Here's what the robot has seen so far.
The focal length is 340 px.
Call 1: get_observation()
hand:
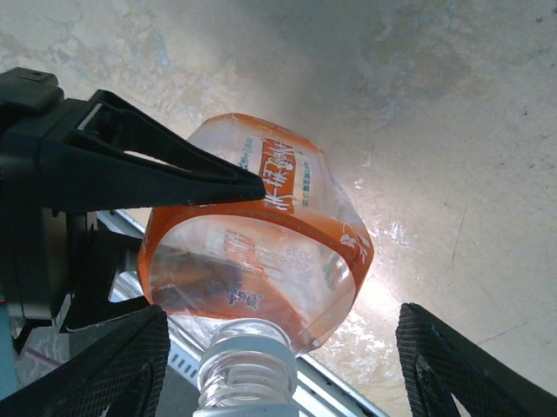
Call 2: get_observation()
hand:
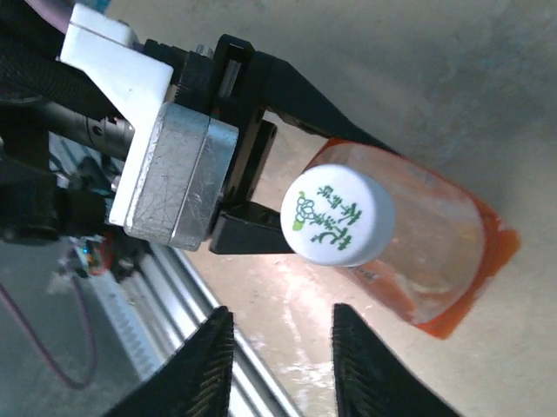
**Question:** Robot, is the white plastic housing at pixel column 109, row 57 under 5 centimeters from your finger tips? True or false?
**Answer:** False.

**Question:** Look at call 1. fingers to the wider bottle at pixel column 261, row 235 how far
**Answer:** Straight-line range from the fingertips to the wider bottle at pixel column 261, row 235: 4.5 centimeters.

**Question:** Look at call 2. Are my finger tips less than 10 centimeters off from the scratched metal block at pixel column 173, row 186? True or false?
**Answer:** True.

